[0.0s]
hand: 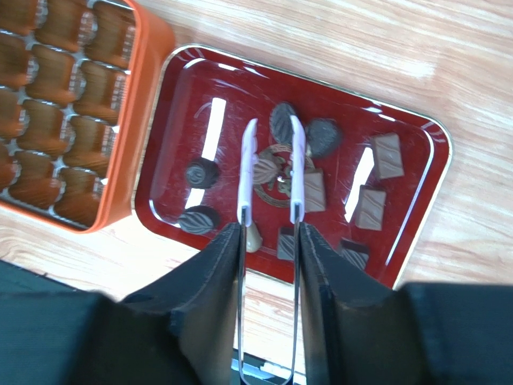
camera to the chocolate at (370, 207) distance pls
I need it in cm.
About 27.6 centimetres.
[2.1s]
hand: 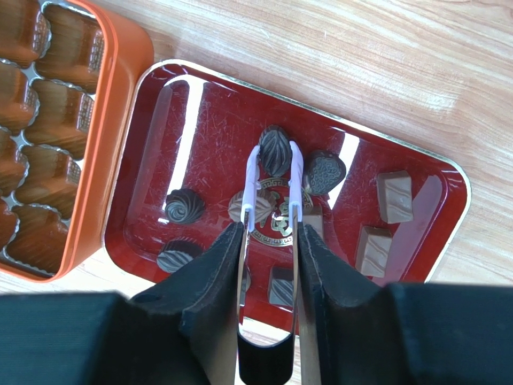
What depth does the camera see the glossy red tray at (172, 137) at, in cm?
About 25.8 centimetres.
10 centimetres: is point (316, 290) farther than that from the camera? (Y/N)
N.
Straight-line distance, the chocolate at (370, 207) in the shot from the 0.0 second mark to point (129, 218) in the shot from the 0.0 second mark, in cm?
About 22.2 centimetres.
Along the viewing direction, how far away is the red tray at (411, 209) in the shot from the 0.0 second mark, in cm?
About 28.1 centimetres.
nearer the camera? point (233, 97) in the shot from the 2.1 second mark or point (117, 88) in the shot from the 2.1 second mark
Point (117, 88) in the shot from the 2.1 second mark.
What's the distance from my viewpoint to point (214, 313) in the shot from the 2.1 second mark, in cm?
About 7.8 centimetres.
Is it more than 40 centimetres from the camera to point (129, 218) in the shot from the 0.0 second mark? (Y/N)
N.
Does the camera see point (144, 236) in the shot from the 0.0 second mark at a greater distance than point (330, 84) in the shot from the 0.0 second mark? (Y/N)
Y.
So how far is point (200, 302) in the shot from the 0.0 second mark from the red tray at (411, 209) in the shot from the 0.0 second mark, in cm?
About 25.6 centimetres.
